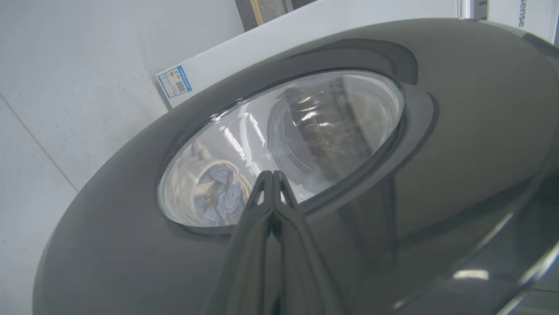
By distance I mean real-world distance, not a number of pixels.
I'm wondering how far the spot at pixel column 208, row 74 is from the spot at pixel column 273, row 41. About 19.0 cm.
I'm wondering how far the spot at pixel column 278, row 35 is from the spot at pixel column 107, row 153. About 53.1 cm.
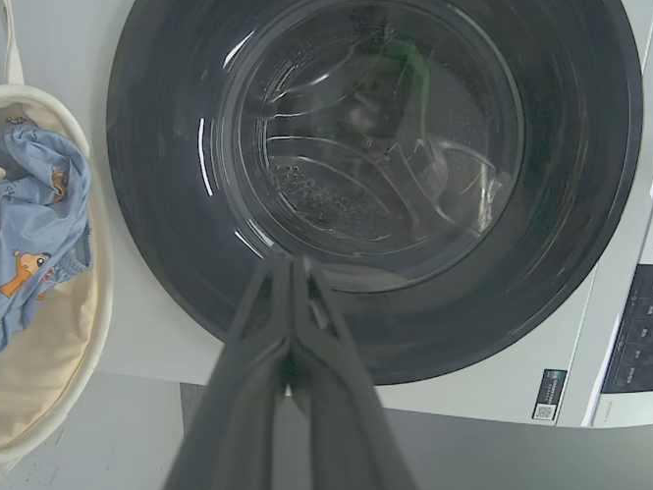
I'm wondering how far the spot at pixel column 622, row 52 is from the spot at pixel column 223, row 159. About 37.5 cm.
I'm wondering how far the spot at pixel column 603, row 372 is from the spot at pixel column 226, row 251. About 44.0 cm.
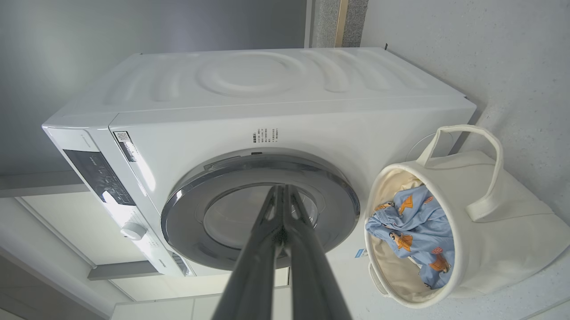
I'm wondering how far the spot at pixel column 414, row 52 is from the spot at pixel column 301, row 157. About 51.5 cm.
I'm wondering how far the spot at pixel column 417, row 278 is from the spot at pixel column 215, row 243. About 52.0 cm.
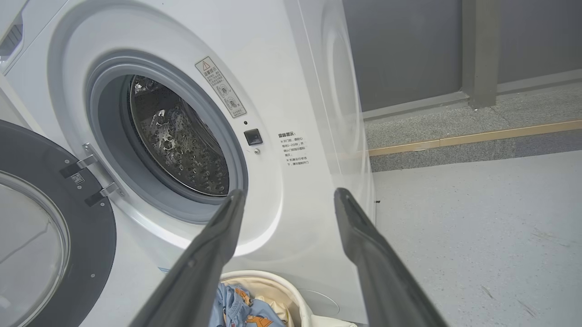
I'm wondering how far the spot at pixel column 152, row 12 is from the spot at pixel column 240, row 125. About 17.0 cm.
I'm wondering how far the spot at pixel column 180, row 12 is from the spot at pixel column 383, row 73. About 103.0 cm.
